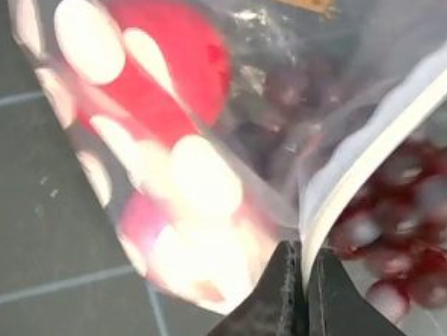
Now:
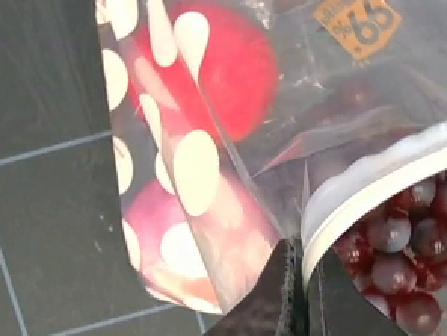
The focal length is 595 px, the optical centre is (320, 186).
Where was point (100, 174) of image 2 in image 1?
[41, 135]
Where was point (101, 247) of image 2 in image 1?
[44, 211]
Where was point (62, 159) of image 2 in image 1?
out of view
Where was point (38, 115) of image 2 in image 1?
out of view
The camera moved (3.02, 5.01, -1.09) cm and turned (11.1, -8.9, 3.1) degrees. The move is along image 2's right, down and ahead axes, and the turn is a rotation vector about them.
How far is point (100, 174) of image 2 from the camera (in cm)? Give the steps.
In image 1: (41, 135)
Lens distortion: small
With the camera's turn undone = (41, 135) rotated by (-11.1, 8.9, -3.1) degrees = (147, 262)
Parallax in y = 262 - 174 = 88 px
Pixels from centre = 262 - 186 = 76 px
Depth = (focal length * move down - pixels from centre * move ahead) / parallax = (595 * 5.01 - 76 * (-1.09)) / 88 = (2980.95 - (-82.84)) / 88 = 3063.79 / 88 = 34.8 cm
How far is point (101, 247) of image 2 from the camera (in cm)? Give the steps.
In image 1: (44, 211)
Lens distortion: small
With the camera's turn undone = (44, 211) rotated by (-11.1, 8.9, -3.1) degrees = (148, 336)
Parallax in y = 336 - 247 = 89 px
Pixels from centre = 336 - 186 = 150 px
Depth = (focal length * move down - pixels from centre * move ahead) / parallax = (595 * 5.01 - 150 * (-1.09)) / 89 = (2980.95 - (-163.5)) / 89 = 3144.45 / 89 = 35.3 cm
